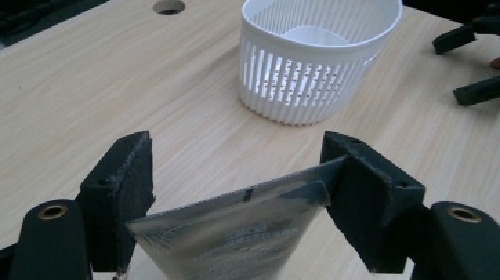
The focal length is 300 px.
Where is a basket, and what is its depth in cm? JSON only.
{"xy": [321, 18], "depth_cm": 35.8}
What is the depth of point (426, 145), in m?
0.30
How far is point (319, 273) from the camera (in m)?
0.22
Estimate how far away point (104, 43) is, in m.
0.39
